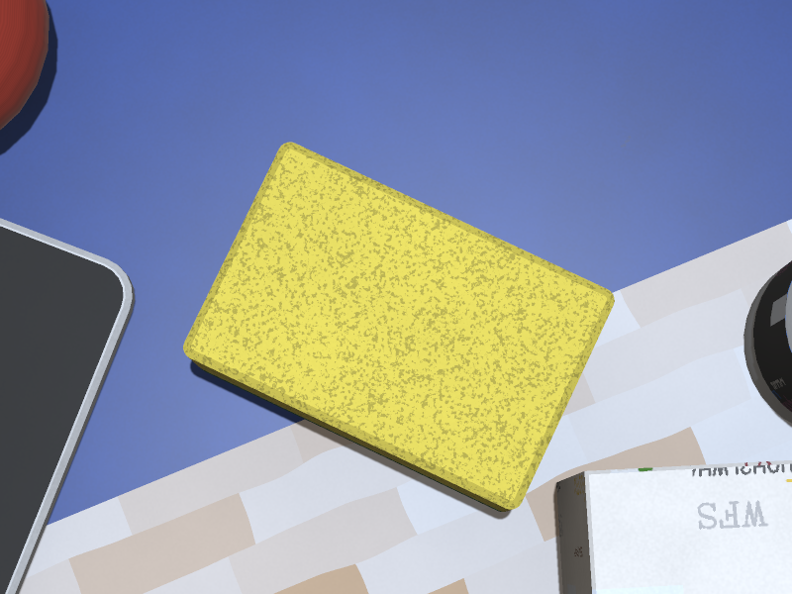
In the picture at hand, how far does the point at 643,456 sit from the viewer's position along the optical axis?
50.9 cm

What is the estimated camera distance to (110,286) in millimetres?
506

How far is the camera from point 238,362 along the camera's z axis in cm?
47.1

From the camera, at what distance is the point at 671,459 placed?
508 mm

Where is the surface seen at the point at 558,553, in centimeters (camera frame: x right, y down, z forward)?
(4.1, 6.4, 50.6)

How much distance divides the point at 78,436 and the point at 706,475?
0.163m

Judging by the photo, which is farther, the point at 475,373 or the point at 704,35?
the point at 704,35

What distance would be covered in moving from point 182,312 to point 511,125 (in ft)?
0.317

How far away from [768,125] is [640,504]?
0.442ft

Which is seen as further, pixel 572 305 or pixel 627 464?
pixel 627 464

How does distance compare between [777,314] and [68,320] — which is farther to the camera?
[68,320]

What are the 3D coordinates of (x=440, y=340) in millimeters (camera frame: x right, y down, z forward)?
(10, 10, 471)

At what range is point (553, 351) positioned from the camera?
0.471 m

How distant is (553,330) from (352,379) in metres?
0.048

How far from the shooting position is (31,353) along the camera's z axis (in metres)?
0.504

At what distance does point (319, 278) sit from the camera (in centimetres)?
47.3

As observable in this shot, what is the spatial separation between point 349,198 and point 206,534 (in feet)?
0.313

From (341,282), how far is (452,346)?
0.030 meters

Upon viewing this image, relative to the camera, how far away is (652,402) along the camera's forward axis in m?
0.510

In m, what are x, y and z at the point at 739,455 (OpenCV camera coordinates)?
(0.086, 0.040, 0.509)

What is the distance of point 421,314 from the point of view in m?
0.472
